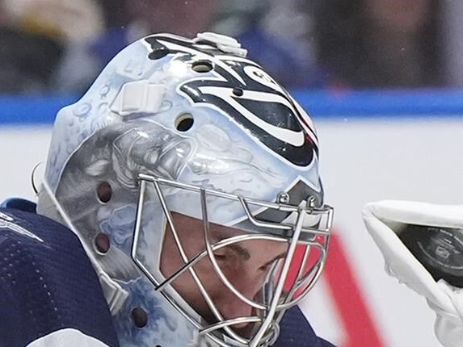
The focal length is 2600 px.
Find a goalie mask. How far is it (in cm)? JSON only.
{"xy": [189, 216], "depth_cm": 206.5}
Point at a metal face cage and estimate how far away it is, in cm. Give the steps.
Position in the image: (254, 224)
Edges: (136, 220), (313, 286)
Span in pixels = sqrt((313 - 136)^2 + (286 - 220)^2) = 189 px
True span ≈ 15.0 cm
Depth = focal length * true span / span in pixels = 2600 * 15.0 / 189 = 206.3 cm
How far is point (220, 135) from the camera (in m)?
2.056
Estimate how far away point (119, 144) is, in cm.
208.4
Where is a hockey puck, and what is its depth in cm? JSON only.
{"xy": [444, 254], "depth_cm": 217.3}
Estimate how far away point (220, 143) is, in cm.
205.5
